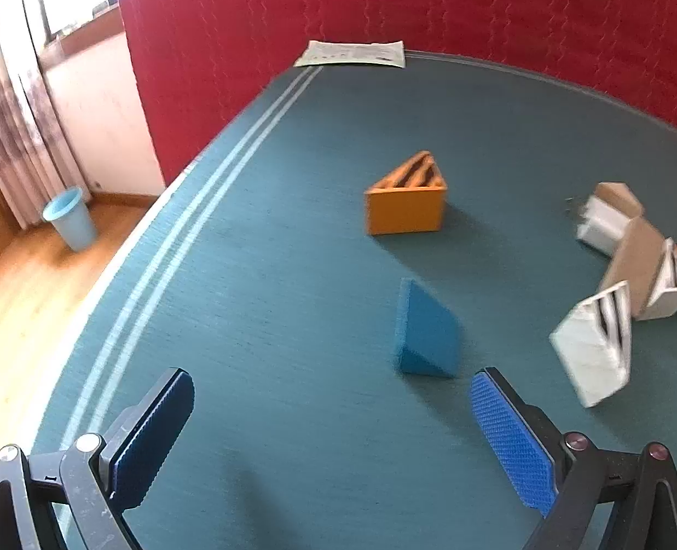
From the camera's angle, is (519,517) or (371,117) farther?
(371,117)

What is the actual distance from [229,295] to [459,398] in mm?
116

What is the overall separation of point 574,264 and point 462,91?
251 millimetres

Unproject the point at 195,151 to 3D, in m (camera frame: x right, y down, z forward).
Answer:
(-0.330, -0.285, 0.689)

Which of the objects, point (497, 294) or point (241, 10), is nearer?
point (497, 294)

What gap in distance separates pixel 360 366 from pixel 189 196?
0.549ft

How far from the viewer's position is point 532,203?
0.195 meters

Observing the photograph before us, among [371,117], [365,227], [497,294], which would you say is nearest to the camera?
[497,294]

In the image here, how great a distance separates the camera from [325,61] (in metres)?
0.384

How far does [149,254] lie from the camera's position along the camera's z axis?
18.2cm

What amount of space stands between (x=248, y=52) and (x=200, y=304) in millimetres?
546

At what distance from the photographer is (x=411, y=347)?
111 mm

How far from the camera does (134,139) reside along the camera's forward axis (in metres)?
1.130

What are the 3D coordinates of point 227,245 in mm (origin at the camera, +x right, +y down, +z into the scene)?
(-63, -17, 183)

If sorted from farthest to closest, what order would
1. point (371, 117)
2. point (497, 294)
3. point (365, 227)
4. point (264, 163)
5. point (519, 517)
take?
point (371, 117)
point (264, 163)
point (365, 227)
point (497, 294)
point (519, 517)

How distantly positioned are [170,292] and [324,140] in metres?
0.164

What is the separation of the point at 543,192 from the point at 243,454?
0.238 meters

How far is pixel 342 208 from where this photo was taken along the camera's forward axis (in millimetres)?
196

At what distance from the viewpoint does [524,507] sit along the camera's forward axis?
90 millimetres

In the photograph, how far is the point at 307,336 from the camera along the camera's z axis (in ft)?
0.475

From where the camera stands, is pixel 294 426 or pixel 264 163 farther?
pixel 264 163

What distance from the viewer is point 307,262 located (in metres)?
0.171

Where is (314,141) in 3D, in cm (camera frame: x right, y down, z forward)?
(-1.8, -10.5, 24.9)
